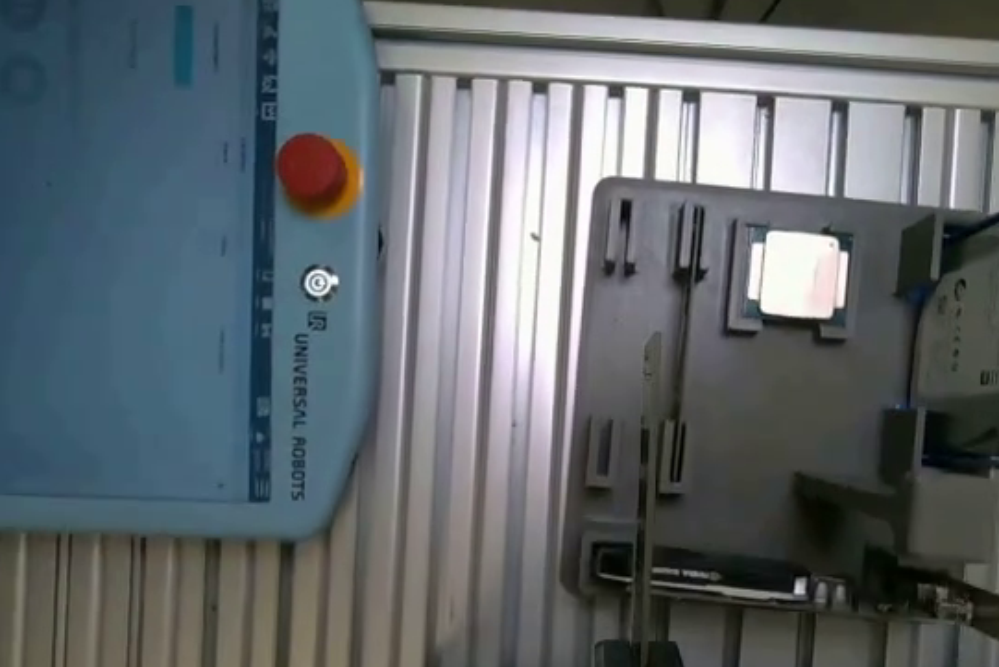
For this image, determine the depth of the red stop button seen at [312, 170].
=> 32.0 centimetres.
Before I do anything, I need to know how wide the red stop button seen at [312, 170] is.
=> 2.9 centimetres.
